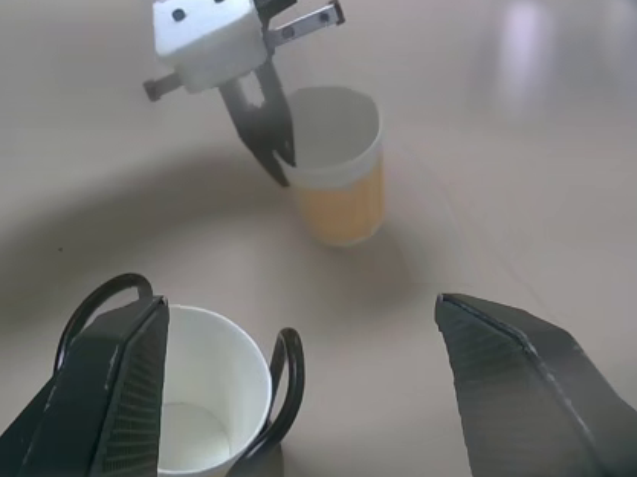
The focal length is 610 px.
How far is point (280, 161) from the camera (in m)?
0.350
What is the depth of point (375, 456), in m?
0.324
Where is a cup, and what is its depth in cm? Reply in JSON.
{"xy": [338, 165], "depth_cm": 33.6}
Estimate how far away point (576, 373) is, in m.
0.070
